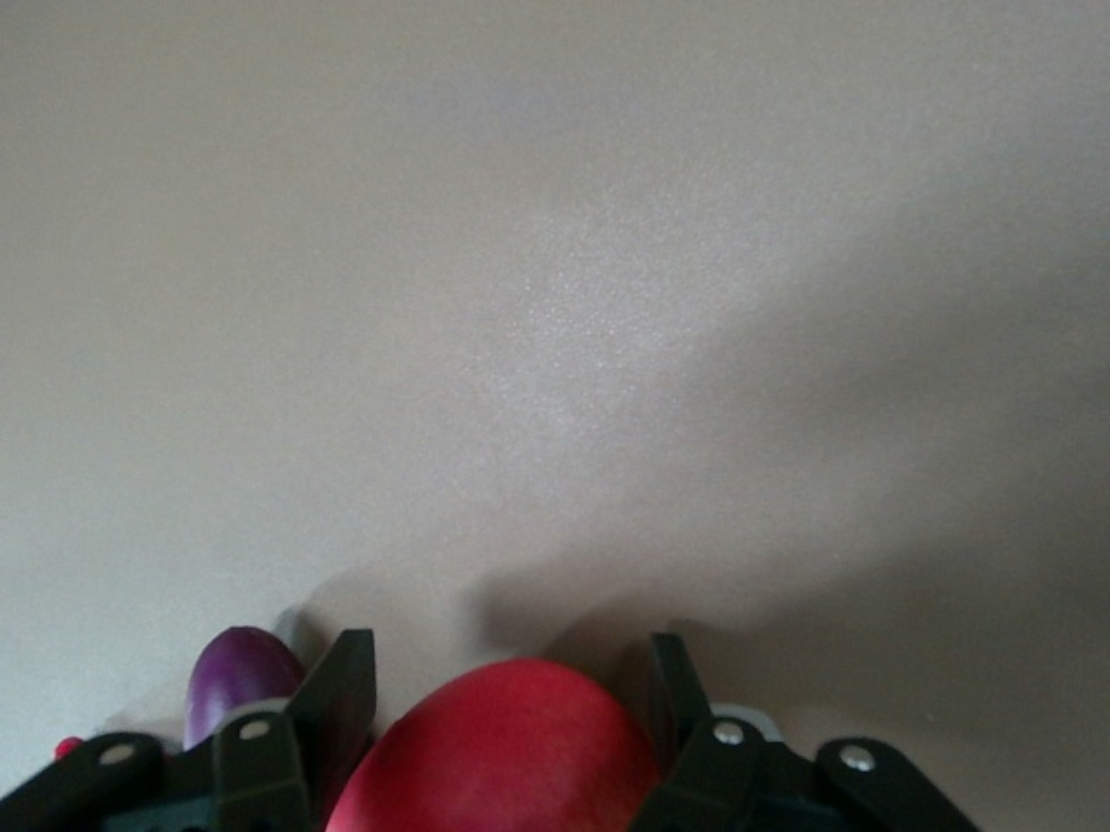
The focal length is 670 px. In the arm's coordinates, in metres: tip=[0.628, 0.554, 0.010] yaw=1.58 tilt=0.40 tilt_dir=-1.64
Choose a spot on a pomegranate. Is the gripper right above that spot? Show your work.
Pomegranate: at (493, 754)
Spot straight below the gripper: (515, 662)
Offset right in the picture: about 0.011 m (measured parallel to the ground, though from here the point appears left of the landing spot)
Offset up in the picture: about -0.002 m
Picture right, in the arm's axes = (cos(yaw), sin(yaw)) = (cos(1.58), sin(1.58)) = (-0.009, 1.000)
Picture up, in the arm's axes = (-sin(yaw), cos(yaw)) = (-1.000, -0.009)
Move = offset right * picture right + offset up * picture up = 0.011 * (-0.009, 1.000) + (-0.002) * (-1.000, -0.009) = (0.002, 0.011) m
Goal = tip + move = (0.628, 0.554) + (0.002, 0.011) = (0.630, 0.565) m
Length of the move = sqrt(0.002^2 + 0.011^2) = 0.011 m
Lined up (within 0.02 m)? 0.011 < 0.02, so yes
